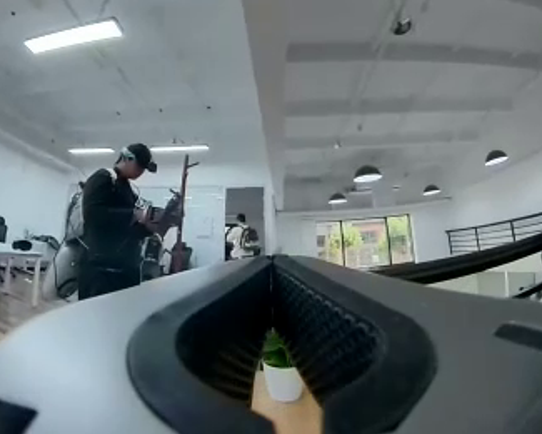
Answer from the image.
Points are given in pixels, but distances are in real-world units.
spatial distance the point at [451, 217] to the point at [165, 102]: 8.49 m
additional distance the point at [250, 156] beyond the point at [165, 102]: 1.57 m
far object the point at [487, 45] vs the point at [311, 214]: The point at [311, 214]
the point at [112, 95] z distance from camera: 3.64 m
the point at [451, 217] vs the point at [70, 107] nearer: The point at [70, 107]
